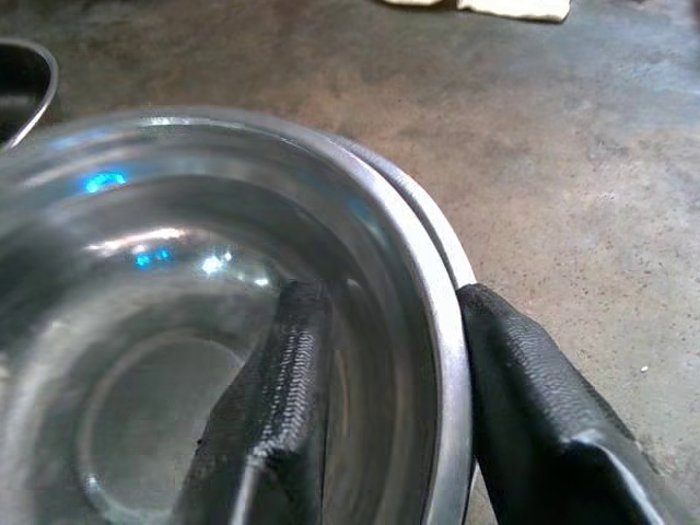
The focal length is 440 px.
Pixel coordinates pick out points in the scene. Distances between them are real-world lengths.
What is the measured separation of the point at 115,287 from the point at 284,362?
11.5 cm

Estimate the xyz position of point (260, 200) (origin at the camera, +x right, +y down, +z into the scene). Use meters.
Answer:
(-0.030, -0.019, 0.148)

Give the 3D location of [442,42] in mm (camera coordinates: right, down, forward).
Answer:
(53, -126, 259)

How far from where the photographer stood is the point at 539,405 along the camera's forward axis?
0.203 feet

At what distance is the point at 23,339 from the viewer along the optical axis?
141 millimetres

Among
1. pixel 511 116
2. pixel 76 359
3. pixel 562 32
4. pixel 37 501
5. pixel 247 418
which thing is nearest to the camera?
pixel 247 418

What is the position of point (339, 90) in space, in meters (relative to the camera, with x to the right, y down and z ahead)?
(-0.007, -0.091, 0.243)

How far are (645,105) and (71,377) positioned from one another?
25.9 centimetres

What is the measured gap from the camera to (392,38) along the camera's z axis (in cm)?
26.8

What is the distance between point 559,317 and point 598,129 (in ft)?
0.336

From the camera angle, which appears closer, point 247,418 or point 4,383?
point 247,418

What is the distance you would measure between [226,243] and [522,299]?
105mm

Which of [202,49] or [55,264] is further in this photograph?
[202,49]

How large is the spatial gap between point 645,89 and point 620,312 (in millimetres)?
129

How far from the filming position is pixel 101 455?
0.444 feet

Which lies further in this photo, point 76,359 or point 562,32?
point 562,32

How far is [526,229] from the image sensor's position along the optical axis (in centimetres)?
17.1

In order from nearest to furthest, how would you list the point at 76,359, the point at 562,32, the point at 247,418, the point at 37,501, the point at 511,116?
the point at 247,418 < the point at 37,501 < the point at 76,359 < the point at 511,116 < the point at 562,32

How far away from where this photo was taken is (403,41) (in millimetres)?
266

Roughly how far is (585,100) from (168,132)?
18.8 centimetres

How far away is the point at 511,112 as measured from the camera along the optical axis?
0.702 ft

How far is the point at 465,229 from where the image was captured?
174 mm

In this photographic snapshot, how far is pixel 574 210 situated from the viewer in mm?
173
